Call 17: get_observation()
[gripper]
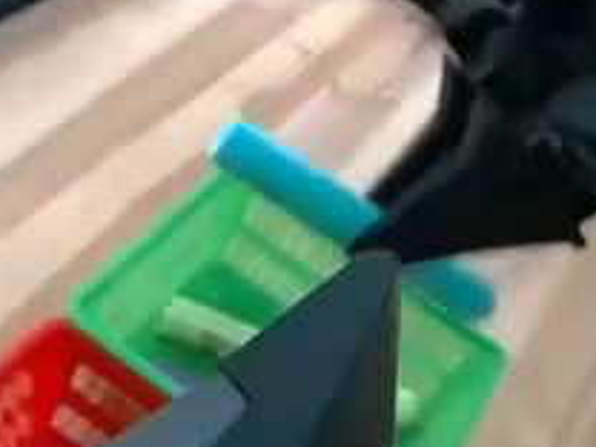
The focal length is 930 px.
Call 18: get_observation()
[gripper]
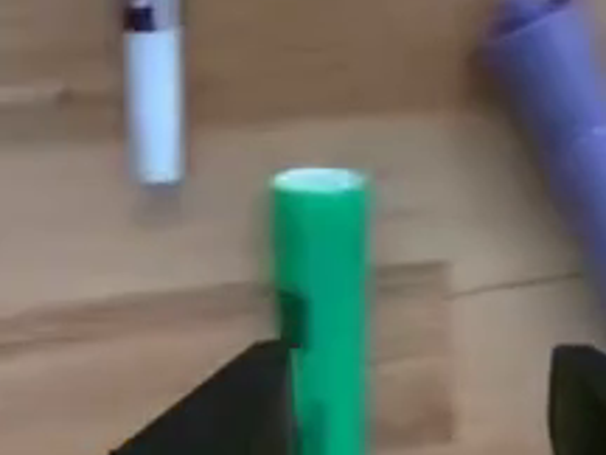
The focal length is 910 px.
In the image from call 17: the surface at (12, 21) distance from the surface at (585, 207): 34.6cm
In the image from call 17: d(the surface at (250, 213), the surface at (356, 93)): 16.1cm
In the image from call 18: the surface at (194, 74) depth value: 17.4cm
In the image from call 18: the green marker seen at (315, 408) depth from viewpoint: 18.3cm
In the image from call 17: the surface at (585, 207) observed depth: 28.6cm
